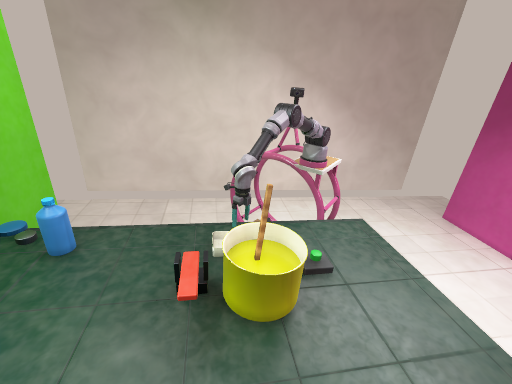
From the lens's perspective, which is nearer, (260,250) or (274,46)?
(260,250)

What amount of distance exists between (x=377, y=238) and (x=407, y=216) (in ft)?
8.069

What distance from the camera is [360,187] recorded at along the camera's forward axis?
155.12 inches

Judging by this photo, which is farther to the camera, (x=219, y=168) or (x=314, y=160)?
(x=219, y=168)

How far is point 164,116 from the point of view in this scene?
3000 mm

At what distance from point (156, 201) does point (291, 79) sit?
7.471ft

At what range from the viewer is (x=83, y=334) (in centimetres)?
66.9

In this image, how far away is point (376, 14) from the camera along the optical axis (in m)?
2.932

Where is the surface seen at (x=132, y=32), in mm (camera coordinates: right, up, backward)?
(-1304, 1684, -2602)

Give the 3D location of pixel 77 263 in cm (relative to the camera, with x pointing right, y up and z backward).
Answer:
(-65.7, -26.3, -90.7)

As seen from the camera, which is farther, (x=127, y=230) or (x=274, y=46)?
(x=274, y=46)

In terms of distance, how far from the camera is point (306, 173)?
5.229 ft

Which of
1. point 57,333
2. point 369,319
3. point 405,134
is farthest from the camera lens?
point 405,134

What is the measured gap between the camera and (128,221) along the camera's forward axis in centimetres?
264.5

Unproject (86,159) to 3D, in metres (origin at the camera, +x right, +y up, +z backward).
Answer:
(-2.099, 0.402, -3.052)

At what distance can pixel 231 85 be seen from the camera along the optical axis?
2.984 metres

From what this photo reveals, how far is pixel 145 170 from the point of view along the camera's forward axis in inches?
127.36

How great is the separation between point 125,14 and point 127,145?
54.28 inches

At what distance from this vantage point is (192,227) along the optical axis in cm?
117.5

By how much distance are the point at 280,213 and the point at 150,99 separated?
6.753 ft

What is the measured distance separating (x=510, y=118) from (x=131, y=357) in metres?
3.683

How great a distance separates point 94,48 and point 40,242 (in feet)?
8.192

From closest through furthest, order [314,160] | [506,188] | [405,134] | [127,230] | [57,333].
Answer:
[57,333] → [127,230] → [314,160] → [506,188] → [405,134]
